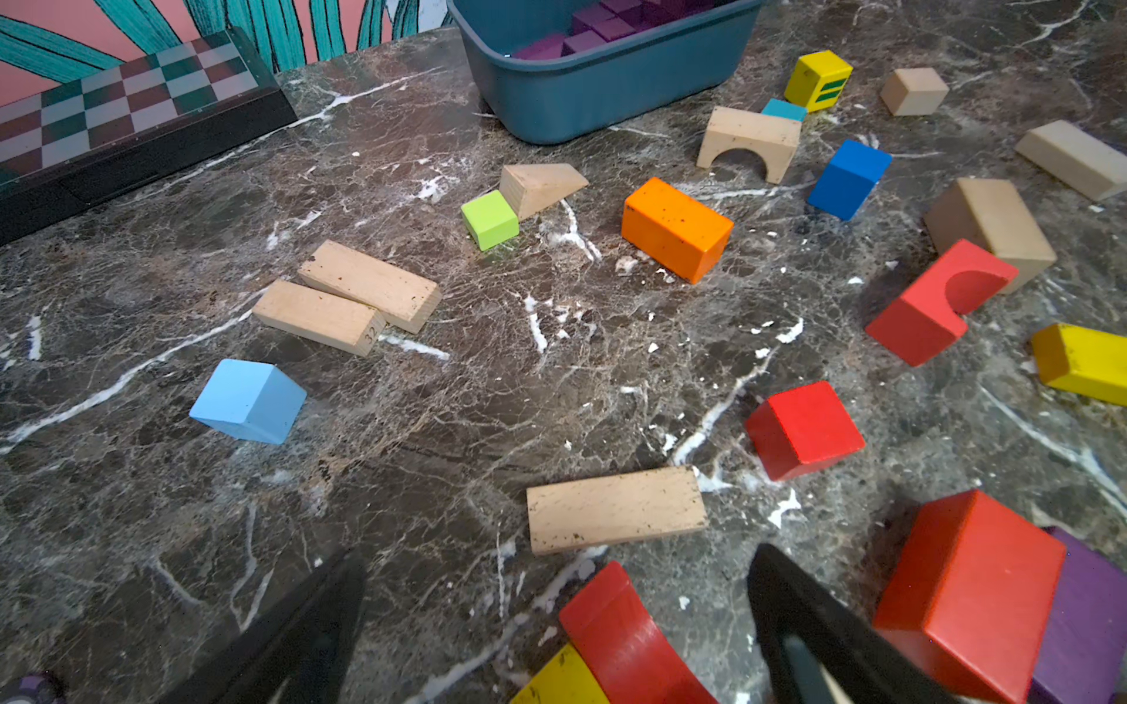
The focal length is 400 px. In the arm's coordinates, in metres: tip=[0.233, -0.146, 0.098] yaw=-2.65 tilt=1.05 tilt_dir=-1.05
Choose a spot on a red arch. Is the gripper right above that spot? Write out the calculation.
Red arch: at (621, 634)
Where the gripper would land: (563, 588)
Offset right in the image ≈ 0.022 m
Offset up in the image ≈ -0.015 m
Image right, in the arm's axes = (cos(yaw), sin(yaw)) = (cos(-2.65), sin(-2.65)) = (-0.882, -0.472)
Image up, in the arm's axes = (-sin(yaw), cos(yaw)) = (0.472, -0.882)
Move = offset right · image right + offset up · image up = 0.022 · (-0.882, -0.472) + (-0.015) · (0.472, -0.882) = (-0.026, 0.003) m
New position = tip + move = (0.233, -0.146) + (-0.026, 0.003) = (0.207, -0.143) m
Distance to move = √((-0.026)² + 0.003²) = 0.026 m
Lined up (within 0.02 m)? 0.026 ≥ 0.02, so no
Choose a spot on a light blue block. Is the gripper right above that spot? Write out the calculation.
Light blue block: at (250, 398)
Where the gripper would land: (563, 588)
Offset right in the image ≈ -0.147 m
Offset up in the image ≈ 0.072 m
Image right, in the arm's axes = (cos(yaw), sin(yaw)) = (cos(-2.65), sin(-2.65)) = (-0.882, -0.472)
Image up, in the arm's axes = (-sin(yaw), cos(yaw)) = (0.472, -0.882)
Move = offset right · image right + offset up · image up = -0.147 · (-0.882, -0.472) + 0.072 · (0.472, -0.882) = (0.164, 0.006) m
New position = tip + move = (0.233, -0.146) + (0.164, 0.006) = (0.397, -0.140) m
Distance to move = √(0.164² + 0.006²) = 0.164 m
Lined up (within 0.02 m)? 0.164 ≥ 0.02, so no
